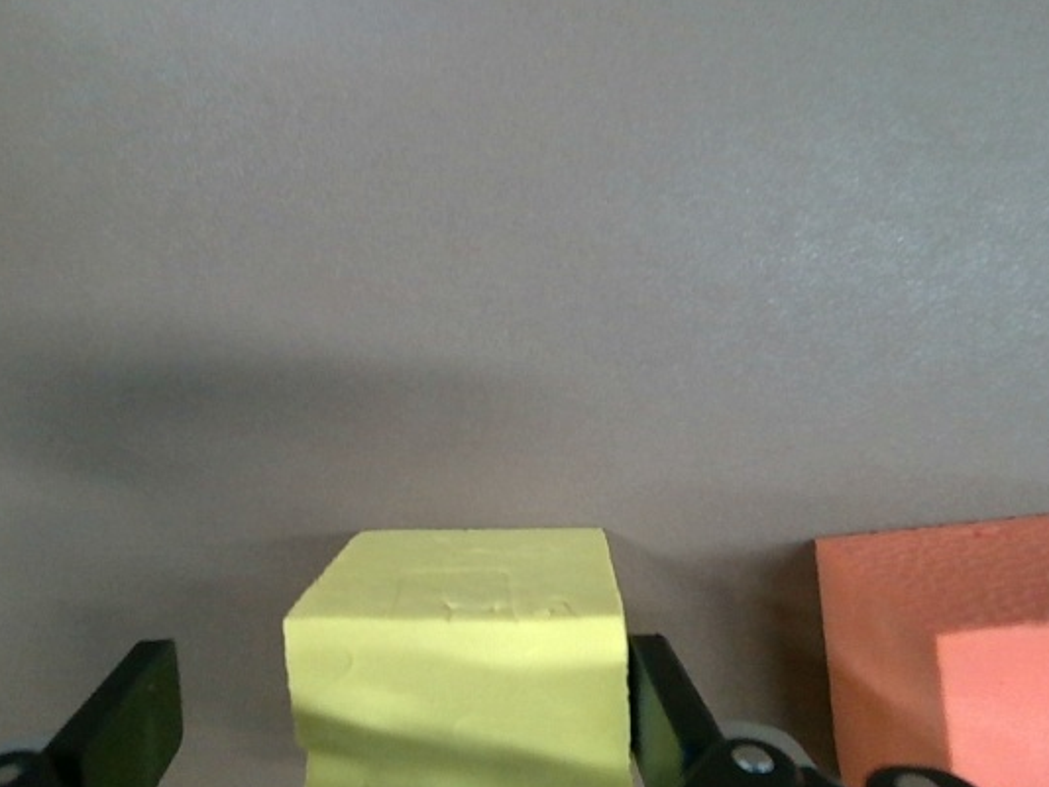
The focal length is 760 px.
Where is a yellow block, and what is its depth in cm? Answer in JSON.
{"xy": [460, 656], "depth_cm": 13.7}
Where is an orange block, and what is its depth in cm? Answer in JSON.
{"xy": [953, 617], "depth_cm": 13.5}
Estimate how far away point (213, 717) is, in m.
0.206
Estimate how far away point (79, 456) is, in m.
0.206
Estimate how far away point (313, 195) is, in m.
0.194
